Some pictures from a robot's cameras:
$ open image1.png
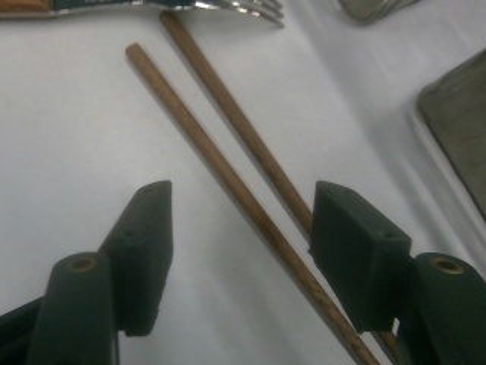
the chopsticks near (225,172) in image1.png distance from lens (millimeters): 139
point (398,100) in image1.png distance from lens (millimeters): 162
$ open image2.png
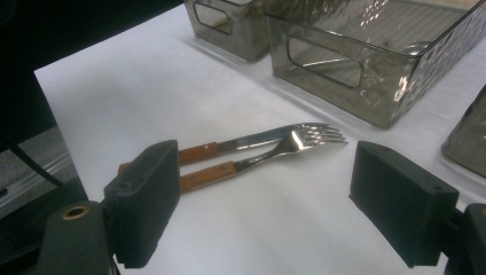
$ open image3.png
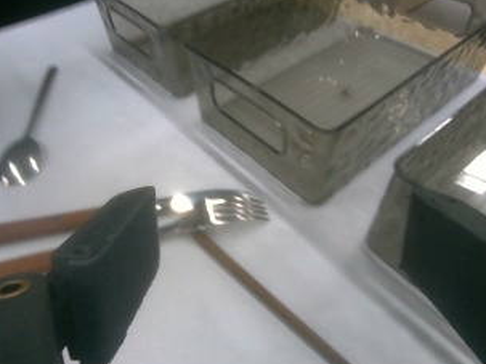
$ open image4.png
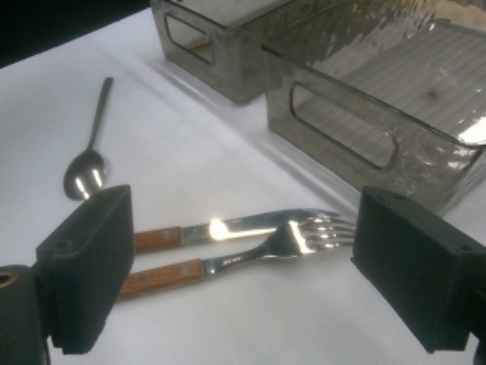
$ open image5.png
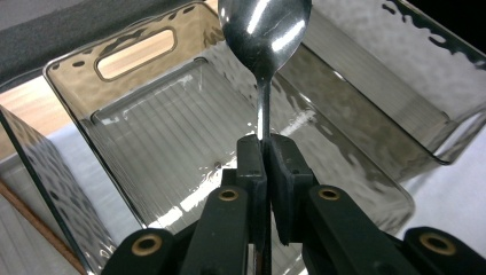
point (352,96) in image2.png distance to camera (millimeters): 228
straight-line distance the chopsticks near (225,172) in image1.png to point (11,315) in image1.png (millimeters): 93
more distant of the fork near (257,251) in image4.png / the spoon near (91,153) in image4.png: spoon
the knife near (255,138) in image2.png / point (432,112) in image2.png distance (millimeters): 167
